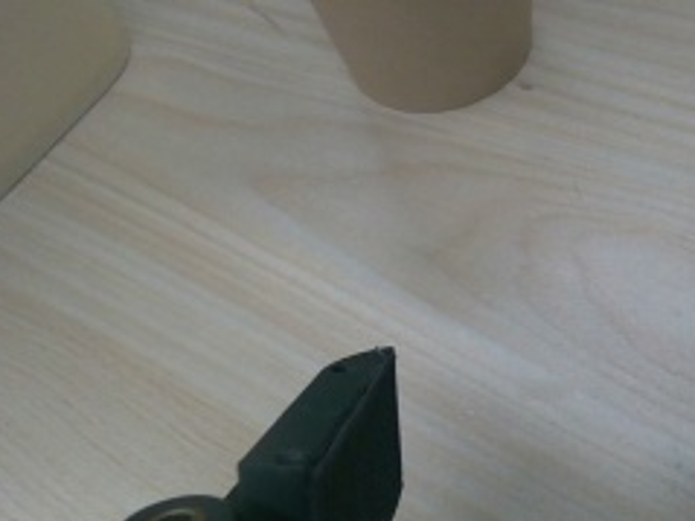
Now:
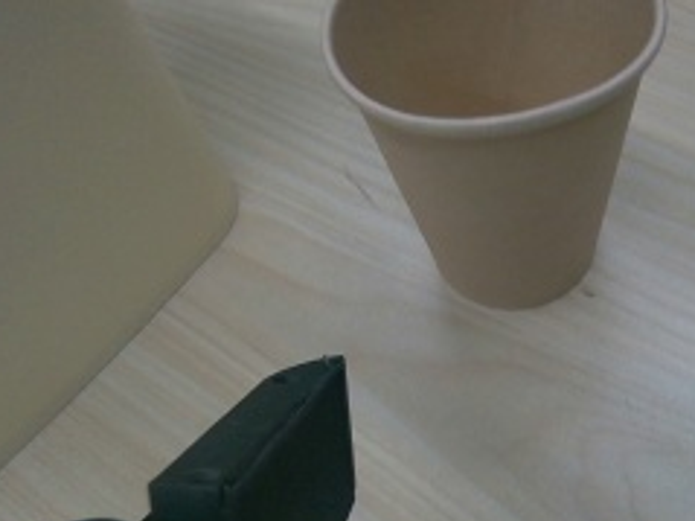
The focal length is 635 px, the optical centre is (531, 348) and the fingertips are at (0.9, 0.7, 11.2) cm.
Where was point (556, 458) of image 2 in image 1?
[496, 251]
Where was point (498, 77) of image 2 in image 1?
out of view
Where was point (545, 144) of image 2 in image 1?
out of view
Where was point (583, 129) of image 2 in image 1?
out of view
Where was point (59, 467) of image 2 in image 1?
out of view
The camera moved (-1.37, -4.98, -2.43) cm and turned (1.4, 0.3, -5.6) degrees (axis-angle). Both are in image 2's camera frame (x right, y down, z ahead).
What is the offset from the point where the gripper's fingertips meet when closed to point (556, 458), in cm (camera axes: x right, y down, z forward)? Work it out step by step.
Match in image 1: (496, 251)
Lens distortion: small
Without the rotation = (496, 251) rotated by (-1.4, -0.3, 5.6) degrees = (502, 264)
Parallax in y = 264 - 458 = -194 px
Pixels from centre = 264 - 348 = -84 px
Depth = (focal length * move down - pixels from centre * move ahead) / parallax = (635 * (-4.98) - (-84) * (-2.43)) / (-194) = (-3162.3 - 204.12) / (-194) = -3366.42 / (-194) = 17.4 cm
Right of the camera = (x - centre x) * depth / focal length = (556 - 531) * 17.4 / 635 = 0.7 cm
Down from the camera = (y - centre y) * depth / focal length = (458 - 348) * 17.4 / 635 = 3.0 cm
From the fingertips = (right, down, depth) - fingertips = (0.7, 3.0, 17.4) - (0.9, 0.7, 11.2) = (-0.2, 2.3, 6.2) cm
Between the fingers? no
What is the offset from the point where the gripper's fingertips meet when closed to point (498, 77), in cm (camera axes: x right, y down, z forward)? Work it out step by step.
Match in image 1: out of view, so can't triangulate
Depth: about 18.9 cm
Right of the camera = (x - centre x) * depth / focal length = (498 - 531) * 18.9 / 635 = -1.0 cm
Down from the camera = (y - centre y) * depth / focal length = (77 - 348) * 18.9 / 635 = -8.1 cm
From the fingertips = (right, down, depth) - fingertips = (-1.0, -8.1, 18.9) - (0.9, 0.7, 11.2) = (-1.9, -8.8, 7.7) cm
Between the fingers? no
